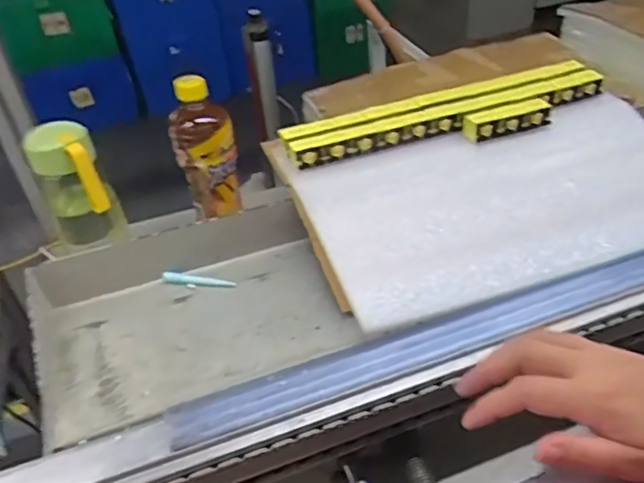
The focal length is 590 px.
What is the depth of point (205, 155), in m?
0.658
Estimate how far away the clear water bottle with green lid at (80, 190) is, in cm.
66.1
